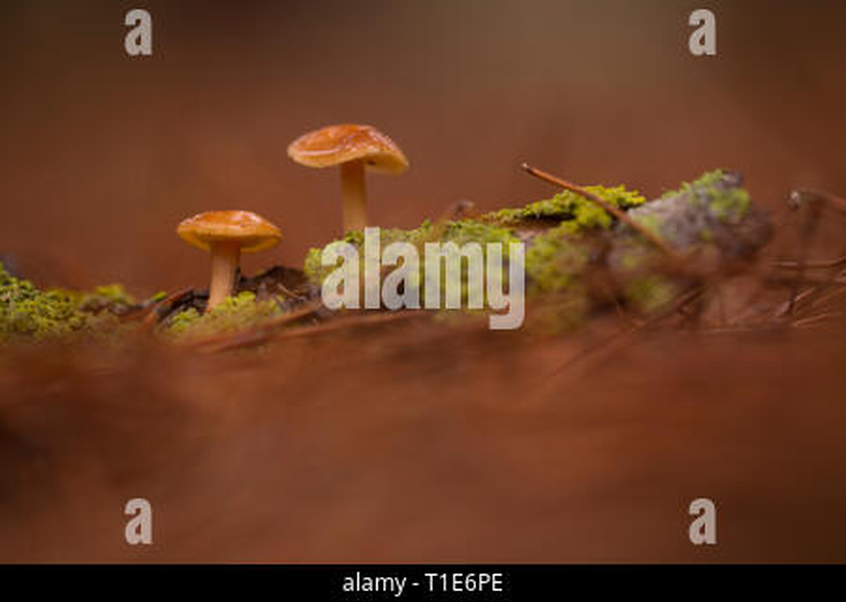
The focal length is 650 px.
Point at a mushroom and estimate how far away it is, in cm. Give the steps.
Location: (350, 162)
Opposite edges: (309, 132), (401, 172)
Span in pixels = sqrt((401 - 309)**2 + (172 - 132)**2) = 100 px
Real span ~ 2.2 cm
Depth = focal length * real span / span in pixels = 650 * 2.2 / 100 = 14.3 cm
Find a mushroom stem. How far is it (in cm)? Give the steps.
Location: (354, 196)
Opposite edges: (352, 162), (358, 230)
Span in pixels = sqrt((358 - 352)**2 + (230 - 162)**2) = 68 px
Real span ~ 1.6 cm
Depth = focal length * real span / span in pixels = 650 * 1.6 / 68 = 15.3 cm
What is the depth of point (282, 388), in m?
0.078
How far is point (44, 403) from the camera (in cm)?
7.5
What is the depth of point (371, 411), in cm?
7.6
